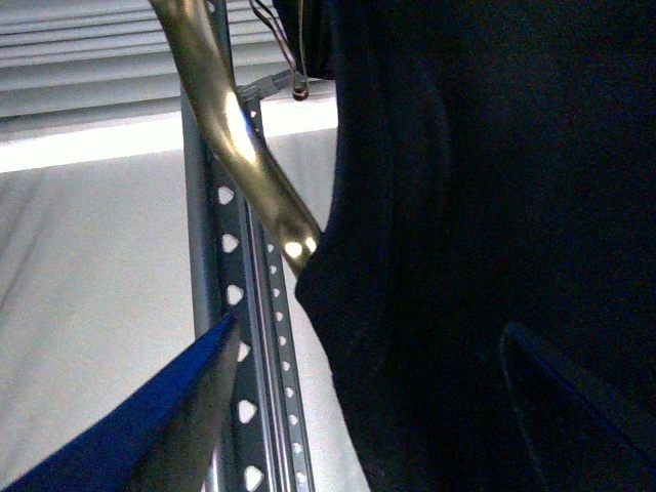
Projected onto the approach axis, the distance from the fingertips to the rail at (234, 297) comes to 25.1 cm.
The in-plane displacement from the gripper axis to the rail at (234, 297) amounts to 10.3 cm left and 17.6 cm down.
